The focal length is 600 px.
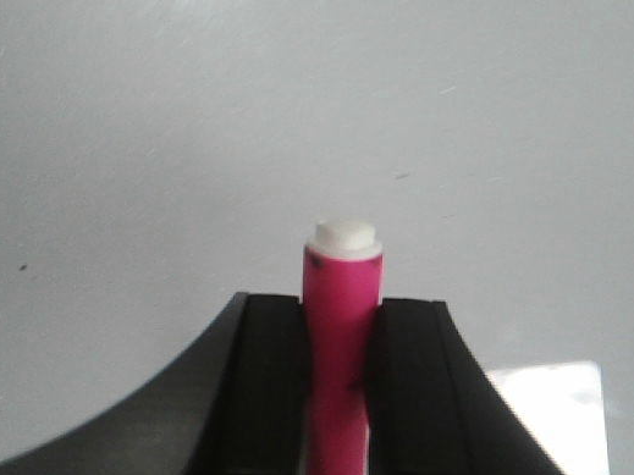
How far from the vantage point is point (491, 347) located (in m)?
0.212

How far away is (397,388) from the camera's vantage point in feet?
0.292

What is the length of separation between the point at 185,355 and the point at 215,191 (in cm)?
11.3

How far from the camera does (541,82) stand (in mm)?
206

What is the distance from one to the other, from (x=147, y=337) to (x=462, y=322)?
0.355 feet

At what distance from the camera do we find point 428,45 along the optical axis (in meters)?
0.203

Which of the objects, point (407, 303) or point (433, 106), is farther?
point (433, 106)

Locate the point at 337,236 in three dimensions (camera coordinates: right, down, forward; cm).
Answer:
(0.4, 0.0, 10.7)

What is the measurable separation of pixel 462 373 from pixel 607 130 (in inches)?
5.96

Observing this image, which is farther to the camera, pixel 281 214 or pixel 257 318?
pixel 281 214

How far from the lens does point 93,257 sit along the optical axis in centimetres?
20.3

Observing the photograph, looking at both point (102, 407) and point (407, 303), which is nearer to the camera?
point (407, 303)

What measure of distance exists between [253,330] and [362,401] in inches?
1.08

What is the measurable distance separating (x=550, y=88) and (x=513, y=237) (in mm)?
54

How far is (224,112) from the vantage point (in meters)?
0.202

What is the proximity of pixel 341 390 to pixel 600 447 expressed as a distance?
5.84 inches

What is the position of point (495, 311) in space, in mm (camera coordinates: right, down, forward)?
(63, 26, 212)

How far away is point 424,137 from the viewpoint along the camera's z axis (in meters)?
0.206

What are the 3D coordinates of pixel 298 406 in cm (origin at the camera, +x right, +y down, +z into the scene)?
(-0.3, 2.4, 8.7)

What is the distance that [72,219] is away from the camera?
20.2cm

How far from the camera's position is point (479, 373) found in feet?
0.313
